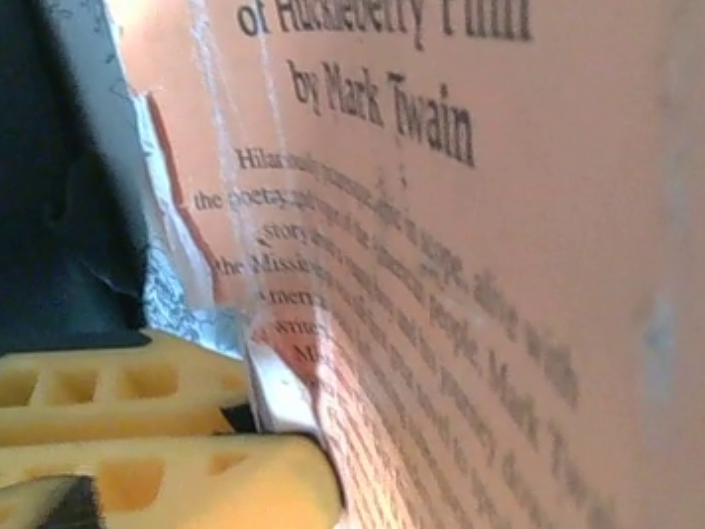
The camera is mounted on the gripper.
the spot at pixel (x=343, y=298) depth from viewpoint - 9.9 cm.
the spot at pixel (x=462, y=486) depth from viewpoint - 8.1 cm.
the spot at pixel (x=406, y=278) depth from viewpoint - 8.3 cm.
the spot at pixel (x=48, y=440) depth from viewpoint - 12.4 cm.
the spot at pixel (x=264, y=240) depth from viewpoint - 11.1 cm.
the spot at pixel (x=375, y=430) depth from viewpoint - 9.9 cm.
